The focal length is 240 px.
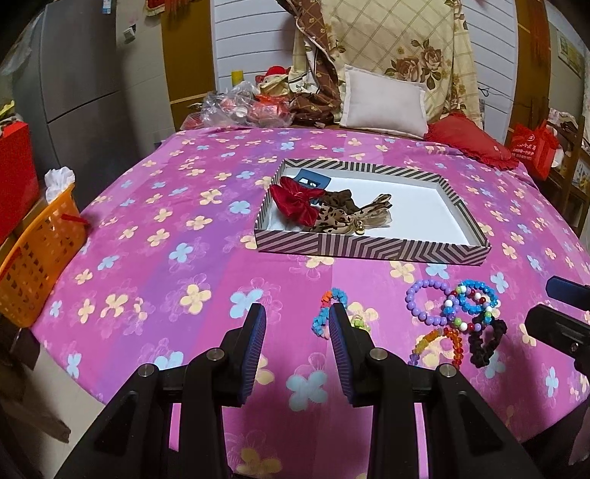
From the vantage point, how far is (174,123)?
4.091ft

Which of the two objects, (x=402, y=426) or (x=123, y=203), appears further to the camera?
(x=123, y=203)

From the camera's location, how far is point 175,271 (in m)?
0.282

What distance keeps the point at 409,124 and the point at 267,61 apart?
791 millimetres

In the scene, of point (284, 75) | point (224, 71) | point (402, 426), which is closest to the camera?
point (402, 426)

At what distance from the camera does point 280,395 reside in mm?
170

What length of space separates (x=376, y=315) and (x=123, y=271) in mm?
349

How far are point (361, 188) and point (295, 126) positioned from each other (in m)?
0.657

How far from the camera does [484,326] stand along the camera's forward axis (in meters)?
0.182

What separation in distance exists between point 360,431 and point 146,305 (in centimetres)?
27.0

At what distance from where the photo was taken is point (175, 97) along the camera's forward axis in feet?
3.684

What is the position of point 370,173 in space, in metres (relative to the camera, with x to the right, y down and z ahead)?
(0.150, -0.132, 0.440)

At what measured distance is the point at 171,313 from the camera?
23.3cm

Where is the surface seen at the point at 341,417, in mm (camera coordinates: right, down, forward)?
(39, 148, 152)

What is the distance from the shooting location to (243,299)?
0.250 metres

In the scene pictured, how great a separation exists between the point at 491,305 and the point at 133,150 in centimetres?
188.2

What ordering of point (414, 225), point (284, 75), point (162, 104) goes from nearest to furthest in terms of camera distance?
point (414, 225) < point (284, 75) < point (162, 104)

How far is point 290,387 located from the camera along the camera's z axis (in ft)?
0.576

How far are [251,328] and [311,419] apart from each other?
0.129 meters

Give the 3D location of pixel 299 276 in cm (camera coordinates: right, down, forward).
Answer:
(0.6, 4.3, 27.4)

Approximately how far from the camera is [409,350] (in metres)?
0.194

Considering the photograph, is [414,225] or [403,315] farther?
[414,225]

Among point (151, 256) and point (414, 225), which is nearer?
point (151, 256)
